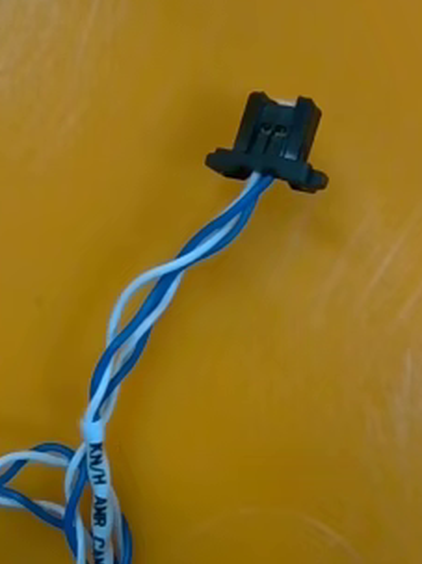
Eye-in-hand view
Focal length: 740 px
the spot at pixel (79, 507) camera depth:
0.10 m
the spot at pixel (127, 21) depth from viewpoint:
0.10 m
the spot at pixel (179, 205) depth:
0.10 m
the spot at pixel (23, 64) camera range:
0.10 m
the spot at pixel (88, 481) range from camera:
0.10 m
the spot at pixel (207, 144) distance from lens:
0.10 m
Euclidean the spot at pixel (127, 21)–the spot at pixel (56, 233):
0.03 m
